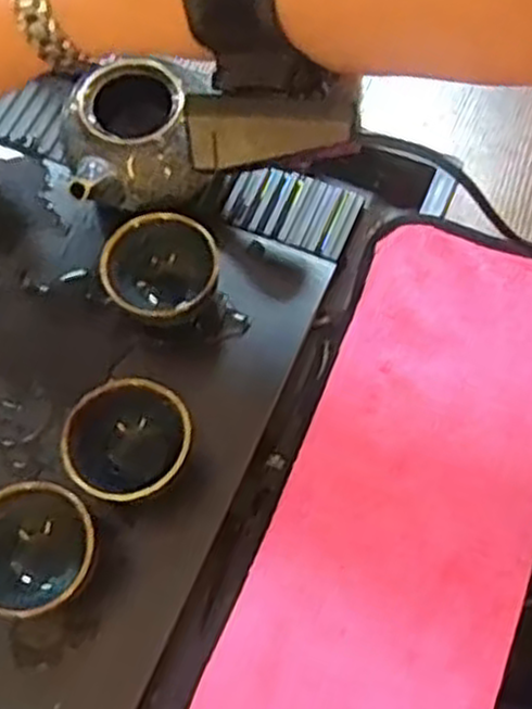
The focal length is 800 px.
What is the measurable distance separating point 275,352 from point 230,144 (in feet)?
0.571

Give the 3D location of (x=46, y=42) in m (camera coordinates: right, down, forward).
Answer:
(-0.084, -0.122, 0.339)

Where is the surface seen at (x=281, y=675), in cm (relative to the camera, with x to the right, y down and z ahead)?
(0.9, 15.5, 38.6)

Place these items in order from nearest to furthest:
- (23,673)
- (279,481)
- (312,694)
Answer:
(312,694) < (23,673) < (279,481)

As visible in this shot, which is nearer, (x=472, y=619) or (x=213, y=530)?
(x=472, y=619)

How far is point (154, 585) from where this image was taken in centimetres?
44.7

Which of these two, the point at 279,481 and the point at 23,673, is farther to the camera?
the point at 279,481

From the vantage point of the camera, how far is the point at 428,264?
0.470 m

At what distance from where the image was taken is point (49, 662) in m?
0.424

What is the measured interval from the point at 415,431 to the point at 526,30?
0.226 metres

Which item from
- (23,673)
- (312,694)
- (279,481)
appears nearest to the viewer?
(312,694)

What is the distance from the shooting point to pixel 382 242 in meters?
0.485

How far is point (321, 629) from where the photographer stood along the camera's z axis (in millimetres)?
393

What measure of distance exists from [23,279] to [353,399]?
21.7 centimetres

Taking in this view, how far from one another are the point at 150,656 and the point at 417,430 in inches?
7.28

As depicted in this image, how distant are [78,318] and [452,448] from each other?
23.5 cm

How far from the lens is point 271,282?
0.495 meters

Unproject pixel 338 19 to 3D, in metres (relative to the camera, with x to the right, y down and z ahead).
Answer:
(0.028, -0.121, 0.295)

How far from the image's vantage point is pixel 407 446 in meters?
0.433

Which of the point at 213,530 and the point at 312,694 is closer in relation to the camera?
the point at 312,694

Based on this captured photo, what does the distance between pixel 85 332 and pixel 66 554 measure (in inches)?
5.30

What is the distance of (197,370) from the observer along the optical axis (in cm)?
48.9

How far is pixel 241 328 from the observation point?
19.30 inches
